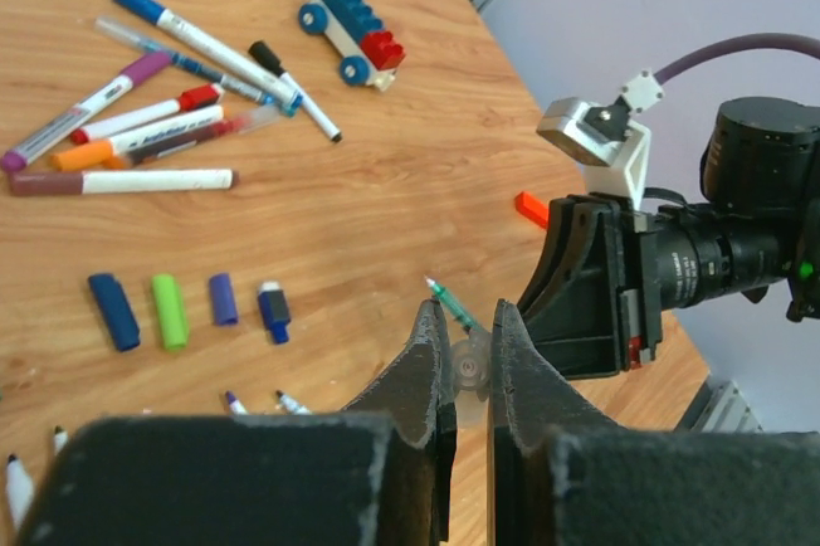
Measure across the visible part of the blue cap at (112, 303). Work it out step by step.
Physical size ≈ 4.2 cm
Edge pixels: (100, 274), (131, 348)
Size in the image = √((131 − 100)² + (348 − 274)²) = 80 px
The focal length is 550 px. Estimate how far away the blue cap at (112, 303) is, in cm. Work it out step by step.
Distance from the camera = focal length × physical size / size in the image = 550 × 4.2 / 80 = 28.9 cm
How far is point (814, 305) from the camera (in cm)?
32.0
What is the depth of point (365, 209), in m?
0.45
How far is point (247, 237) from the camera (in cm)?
36.1
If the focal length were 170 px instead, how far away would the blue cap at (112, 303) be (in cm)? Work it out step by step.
Distance from the camera = focal length × physical size / size in the image = 170 × 4.2 / 80 = 8.9 cm
